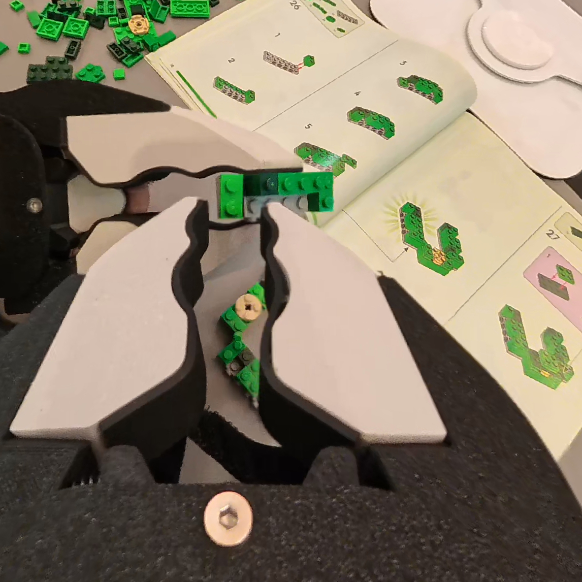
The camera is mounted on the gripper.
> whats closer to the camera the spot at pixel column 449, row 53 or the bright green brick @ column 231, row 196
bright green brick @ column 231, row 196
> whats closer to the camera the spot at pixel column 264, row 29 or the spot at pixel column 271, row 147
spot at pixel column 271, row 147
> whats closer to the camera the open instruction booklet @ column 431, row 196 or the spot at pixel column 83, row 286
spot at pixel column 83, row 286
